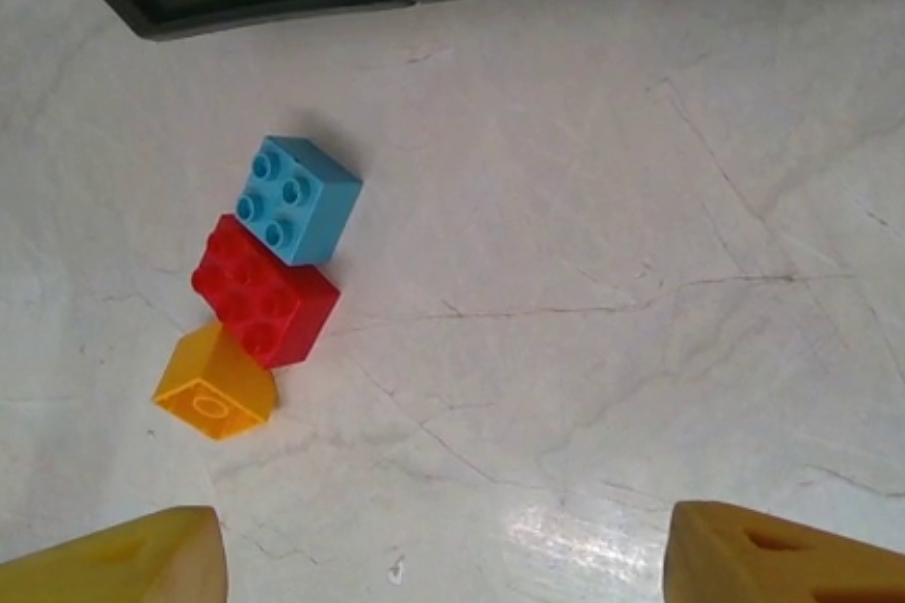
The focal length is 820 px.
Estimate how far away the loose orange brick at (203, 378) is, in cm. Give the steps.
Actual span ≈ 4.0 cm
Edge pixels: (175, 352), (254, 426)
Span in pixels = √((254 - 175)² + (426 - 352)²) = 108 px
Distance = focal length · actual span / span in pixels = 820 · 4.0 / 108 = 30.4 cm
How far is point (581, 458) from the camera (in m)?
0.229
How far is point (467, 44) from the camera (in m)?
0.244
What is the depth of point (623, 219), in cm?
21.8
